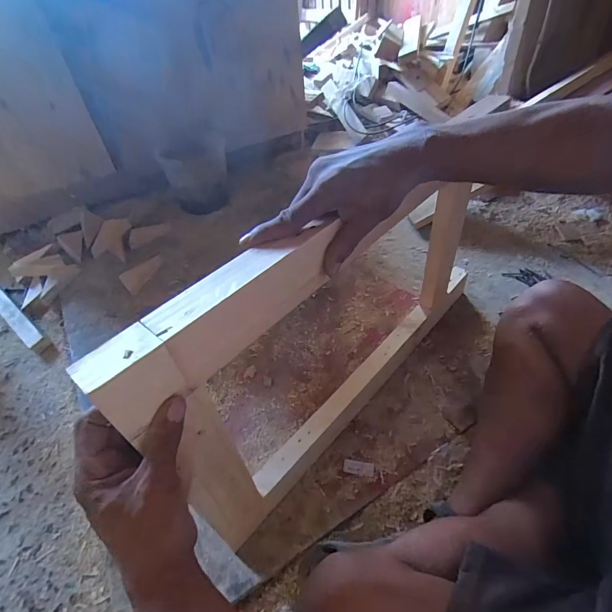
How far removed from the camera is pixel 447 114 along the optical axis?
1244 millimetres

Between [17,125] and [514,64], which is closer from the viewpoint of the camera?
[17,125]

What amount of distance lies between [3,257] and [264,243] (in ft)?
3.840

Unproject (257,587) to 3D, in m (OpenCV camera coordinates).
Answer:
(-0.065, 0.378, 0.489)

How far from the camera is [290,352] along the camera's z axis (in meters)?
0.763

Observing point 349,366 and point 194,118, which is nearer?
point 349,366

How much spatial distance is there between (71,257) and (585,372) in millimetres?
1177

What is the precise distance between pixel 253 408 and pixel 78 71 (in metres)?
0.946

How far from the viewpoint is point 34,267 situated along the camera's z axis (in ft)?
3.141

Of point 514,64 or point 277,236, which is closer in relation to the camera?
point 277,236

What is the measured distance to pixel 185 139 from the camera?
1126 mm

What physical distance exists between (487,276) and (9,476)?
103.9 centimetres

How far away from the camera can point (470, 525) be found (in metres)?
0.377

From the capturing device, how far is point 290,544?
51.4 cm

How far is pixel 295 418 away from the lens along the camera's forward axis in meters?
0.655

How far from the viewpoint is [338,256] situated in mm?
358

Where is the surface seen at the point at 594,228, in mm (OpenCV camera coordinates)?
(749, -201, 944)

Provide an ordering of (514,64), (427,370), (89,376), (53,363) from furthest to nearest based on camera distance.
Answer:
(514,64) > (53,363) > (427,370) > (89,376)

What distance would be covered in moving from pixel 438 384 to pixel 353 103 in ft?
3.623

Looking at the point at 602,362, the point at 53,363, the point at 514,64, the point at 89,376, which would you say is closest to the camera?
the point at 89,376

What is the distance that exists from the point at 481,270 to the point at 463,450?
0.465 metres

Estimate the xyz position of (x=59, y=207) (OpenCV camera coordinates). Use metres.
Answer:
(-0.756, -0.300, 1.114)

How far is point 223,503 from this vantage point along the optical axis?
0.418 m
